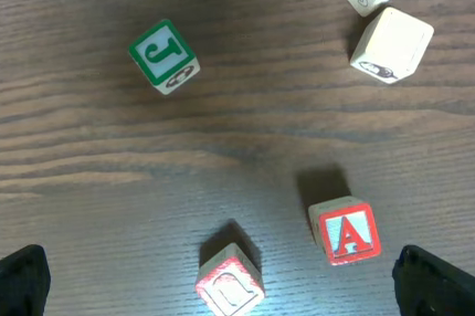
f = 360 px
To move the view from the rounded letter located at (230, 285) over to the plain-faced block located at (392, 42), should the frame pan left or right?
right

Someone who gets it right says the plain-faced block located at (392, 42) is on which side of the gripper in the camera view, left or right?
right

